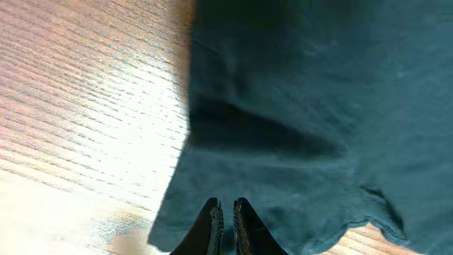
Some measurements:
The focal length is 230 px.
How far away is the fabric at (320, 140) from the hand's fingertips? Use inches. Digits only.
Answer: 3.5
